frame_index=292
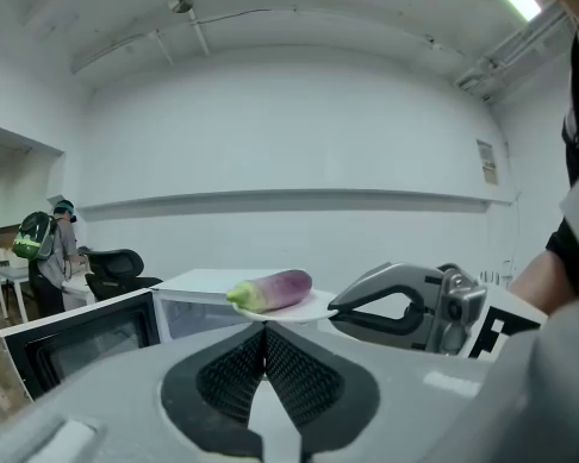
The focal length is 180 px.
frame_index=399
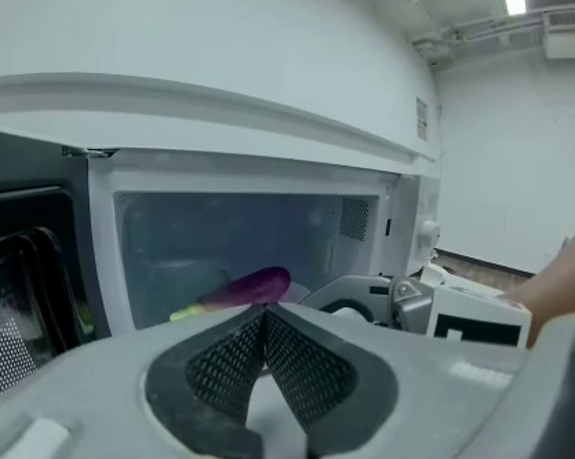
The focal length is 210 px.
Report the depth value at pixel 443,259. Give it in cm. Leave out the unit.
277.0
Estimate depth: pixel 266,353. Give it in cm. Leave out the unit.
10.1
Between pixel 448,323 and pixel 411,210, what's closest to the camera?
pixel 448,323
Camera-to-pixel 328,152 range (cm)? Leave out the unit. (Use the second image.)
166.8
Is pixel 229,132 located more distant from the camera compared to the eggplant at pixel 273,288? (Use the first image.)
Yep.
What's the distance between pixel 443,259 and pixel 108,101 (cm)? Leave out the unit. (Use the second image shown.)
400.2
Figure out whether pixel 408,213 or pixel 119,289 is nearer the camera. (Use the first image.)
pixel 119,289
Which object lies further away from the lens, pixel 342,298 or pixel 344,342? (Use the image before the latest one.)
pixel 342,298
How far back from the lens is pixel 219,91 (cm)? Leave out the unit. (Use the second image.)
98.8
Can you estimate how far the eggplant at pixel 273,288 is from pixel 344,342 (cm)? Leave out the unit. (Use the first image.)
11.7
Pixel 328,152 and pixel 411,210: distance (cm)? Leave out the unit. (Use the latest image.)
154.4
